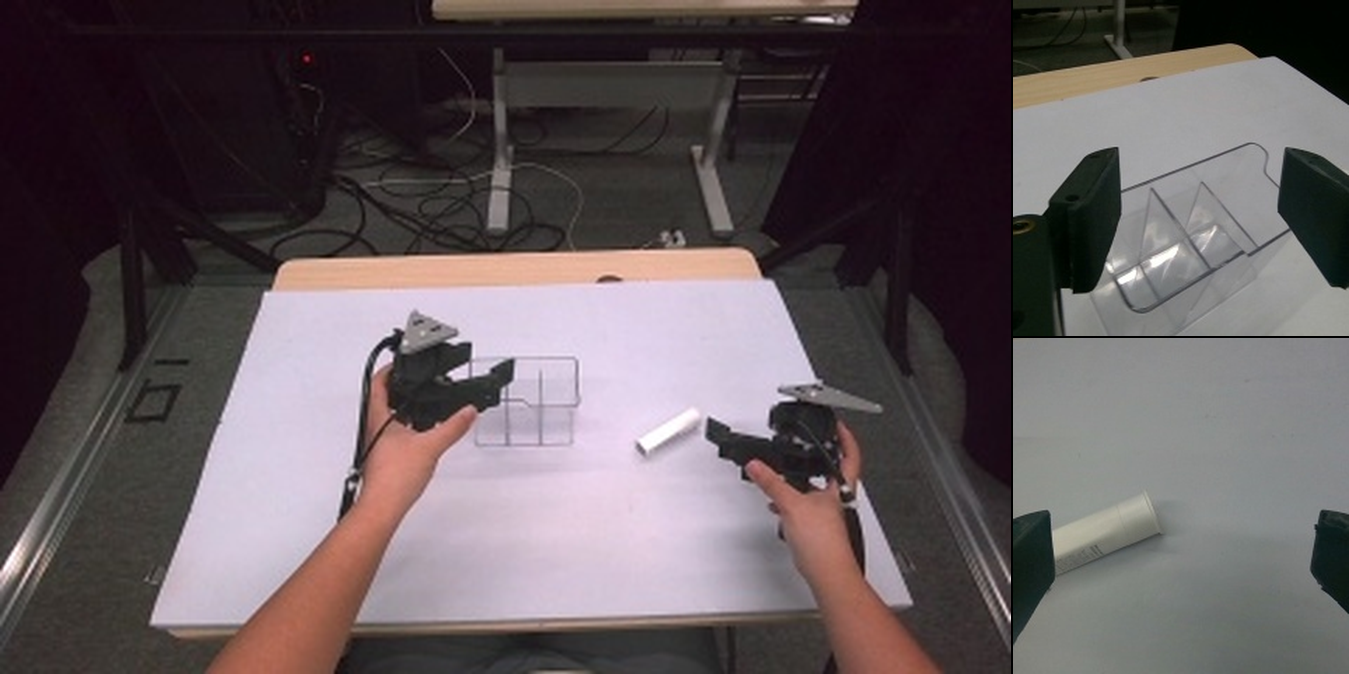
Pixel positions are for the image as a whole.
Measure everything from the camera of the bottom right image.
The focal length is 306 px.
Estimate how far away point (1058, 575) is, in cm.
17.8
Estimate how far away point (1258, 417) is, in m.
0.221
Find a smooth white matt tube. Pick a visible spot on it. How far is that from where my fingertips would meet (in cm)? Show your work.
Where the fingertips would meet: at (1177, 523), depth: about 11.2 cm
Smooth white matt tube: at (1103, 533), depth: about 16.3 cm
Ahead = object depth - fingertip depth = 16.3 - 11.2 = 5.1 cm
Right of the fingertips: about -3.6 cm
Down from the fingertips: about 0.8 cm
Total distance = sqrt(ahead^2 + right^2 + down^2) = sqrt(5.1^2 + (-3.6)^2 + 0.8^2) = 6.3 cm
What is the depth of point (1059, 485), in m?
0.220
